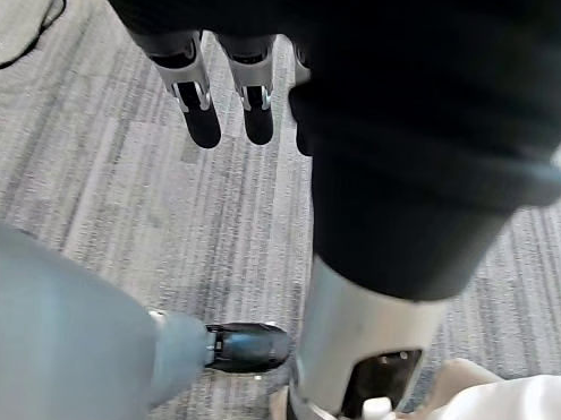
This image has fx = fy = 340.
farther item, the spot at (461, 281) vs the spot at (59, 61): the spot at (59, 61)
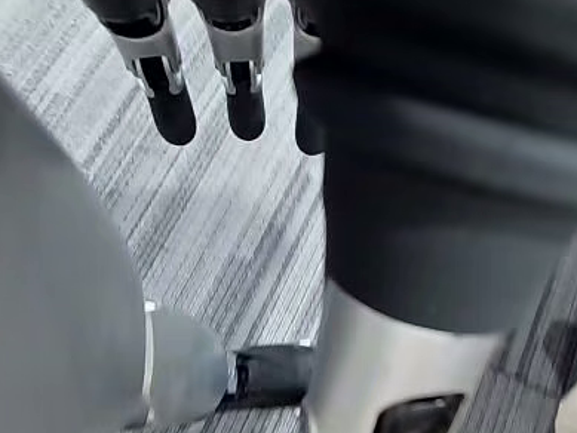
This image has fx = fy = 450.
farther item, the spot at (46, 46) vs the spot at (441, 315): the spot at (46, 46)
